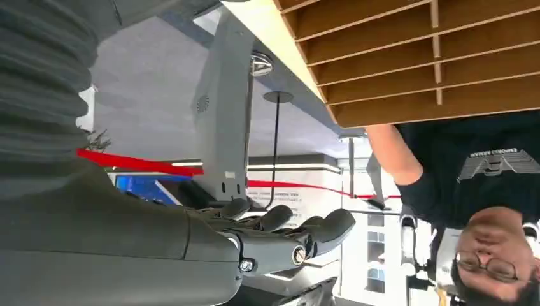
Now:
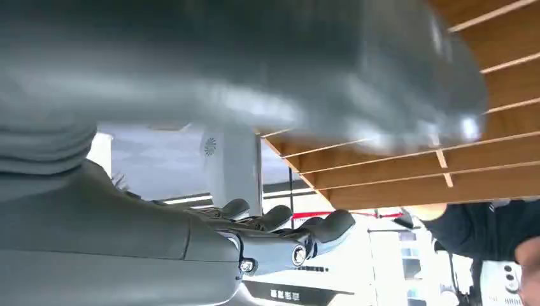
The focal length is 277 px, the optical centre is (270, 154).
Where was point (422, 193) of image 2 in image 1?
[417, 109]
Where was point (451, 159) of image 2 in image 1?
[446, 75]
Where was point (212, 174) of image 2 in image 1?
[202, 132]
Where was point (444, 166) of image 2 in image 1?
[439, 81]
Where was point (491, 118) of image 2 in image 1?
[484, 35]
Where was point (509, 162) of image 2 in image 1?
[490, 76]
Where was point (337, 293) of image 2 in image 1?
[305, 265]
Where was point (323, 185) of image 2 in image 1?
[336, 99]
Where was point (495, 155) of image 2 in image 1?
[480, 71]
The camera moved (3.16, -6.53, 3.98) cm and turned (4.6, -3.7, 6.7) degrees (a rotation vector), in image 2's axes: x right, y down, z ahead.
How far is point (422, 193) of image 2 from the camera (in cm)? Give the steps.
Same point in image 1: (417, 109)
Lens distortion: small
With the camera's turn undone = (417, 109) rotated by (-4.6, 3.7, -6.7) degrees = (433, 112)
Disparity in y = 112 - 193 = -81 px
Pixels from centre = 112 - 154 = -42 px
Depth = (focal length * move down - pixels from centre * move ahead) / disparity = (277 * (-6.53) - (-42) * 3.98) / (-81) = (-1808.81 - (-167.16)) / (-81) = -1641.65 / (-81) = 20.3 cm
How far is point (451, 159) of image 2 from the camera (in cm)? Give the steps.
Same point in image 1: (446, 75)
Lens distortion: small
With the camera's turn undone = (446, 75) rotated by (-4.6, 3.7, -6.7) degrees = (458, 74)
Disparity in y = 74 - 159 = -85 px
Pixels from centre = 74 - 154 = -80 px
Depth = (focal length * move down - pixels from centre * move ahead) / disparity = (277 * (-6.53) - (-80) * 3.98) / (-85) = (-1808.81 - (-318.4)) / (-85) = -1490.41 / (-85) = 17.5 cm
